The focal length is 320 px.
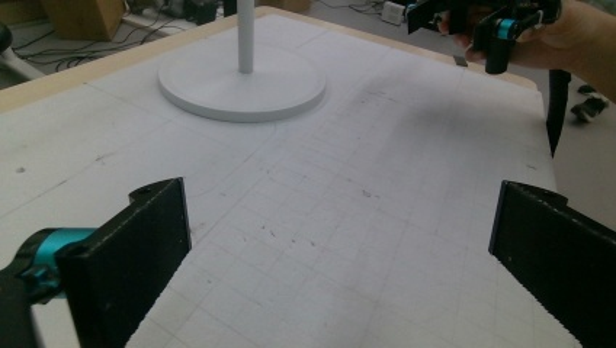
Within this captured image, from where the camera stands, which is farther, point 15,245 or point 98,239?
point 15,245

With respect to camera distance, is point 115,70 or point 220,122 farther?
point 115,70

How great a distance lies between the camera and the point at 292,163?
299mm

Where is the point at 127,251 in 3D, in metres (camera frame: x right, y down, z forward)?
(-0.039, 0.017, 0.068)

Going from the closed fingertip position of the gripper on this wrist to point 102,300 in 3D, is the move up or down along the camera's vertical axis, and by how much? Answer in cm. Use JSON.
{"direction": "down", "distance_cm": 1.7}

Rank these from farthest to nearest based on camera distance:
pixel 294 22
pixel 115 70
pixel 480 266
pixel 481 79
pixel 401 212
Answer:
1. pixel 294 22
2. pixel 481 79
3. pixel 115 70
4. pixel 401 212
5. pixel 480 266

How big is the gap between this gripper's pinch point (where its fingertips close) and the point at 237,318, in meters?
0.119

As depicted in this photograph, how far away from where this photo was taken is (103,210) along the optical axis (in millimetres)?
232

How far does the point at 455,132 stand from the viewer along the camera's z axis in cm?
37.8

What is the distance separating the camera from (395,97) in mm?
428

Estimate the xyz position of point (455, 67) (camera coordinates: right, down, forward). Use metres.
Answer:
(0.257, -0.187, 0.548)

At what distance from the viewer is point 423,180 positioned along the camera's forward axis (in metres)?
0.303

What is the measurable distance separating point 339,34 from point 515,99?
12.77 inches

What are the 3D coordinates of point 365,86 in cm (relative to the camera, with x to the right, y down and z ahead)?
(8.0, -12.4, 44.2)

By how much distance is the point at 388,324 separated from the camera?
19.5 cm

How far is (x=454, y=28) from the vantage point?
13.31 inches

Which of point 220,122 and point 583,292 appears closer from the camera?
point 583,292

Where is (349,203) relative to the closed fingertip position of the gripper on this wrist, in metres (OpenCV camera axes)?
(0.025, 0.018, 0.155)

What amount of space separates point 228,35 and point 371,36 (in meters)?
0.278

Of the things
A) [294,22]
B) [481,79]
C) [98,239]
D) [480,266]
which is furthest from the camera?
[294,22]

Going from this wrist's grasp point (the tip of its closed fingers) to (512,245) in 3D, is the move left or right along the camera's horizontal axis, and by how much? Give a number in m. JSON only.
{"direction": "right", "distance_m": 0.045}

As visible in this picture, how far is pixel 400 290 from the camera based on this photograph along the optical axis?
0.698ft

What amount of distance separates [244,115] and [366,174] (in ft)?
0.467

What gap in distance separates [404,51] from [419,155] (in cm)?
32.3

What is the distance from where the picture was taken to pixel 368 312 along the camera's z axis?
19.9 centimetres

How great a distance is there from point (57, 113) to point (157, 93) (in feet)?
0.320

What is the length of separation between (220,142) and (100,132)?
0.113m
